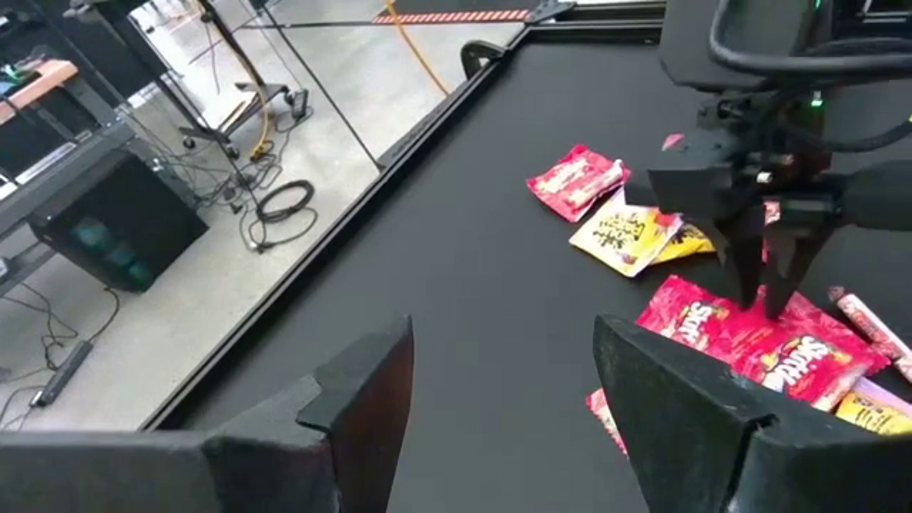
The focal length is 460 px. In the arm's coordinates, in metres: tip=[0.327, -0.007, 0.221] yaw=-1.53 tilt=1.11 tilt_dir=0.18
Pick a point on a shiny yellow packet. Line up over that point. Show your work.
Shiny yellow packet: pixel (688, 242)
Going straight down, the gripper lands: below the picture
Offset right in the picture ≈ 0.123 m
Offset up in the picture ≈ 0.205 m
Picture right, in the arm's axes = (cos(yaw), sin(yaw)) = (cos(-1.53), sin(-1.53)) = (0.041, -0.999)
Picture up, in the arm's axes = (-sin(yaw), cos(yaw)) = (0.999, 0.041)
Move = offset right · picture right + offset up · picture up = 0.123 · (0.041, -0.999) + 0.205 · (0.999, 0.041) = (0.210, -0.114) m
Goal = tip + move = (0.327, -0.007) + (0.210, -0.114) = (0.537, -0.121) m
Distance to move = √(0.210² + (-0.114)²) = 0.239 m
Lined up to begin with (within 0.02 m)? 0.239 ≥ 0.02, so no
